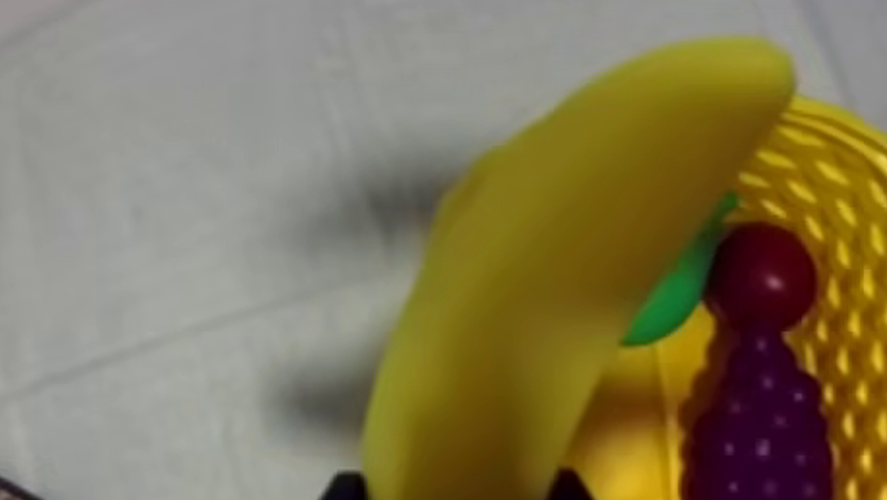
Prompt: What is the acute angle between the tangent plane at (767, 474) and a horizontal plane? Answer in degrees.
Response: 12

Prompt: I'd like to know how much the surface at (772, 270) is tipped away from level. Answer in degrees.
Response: 6

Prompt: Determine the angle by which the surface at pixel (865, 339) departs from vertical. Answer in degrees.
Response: 16

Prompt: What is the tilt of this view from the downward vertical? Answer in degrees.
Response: 11

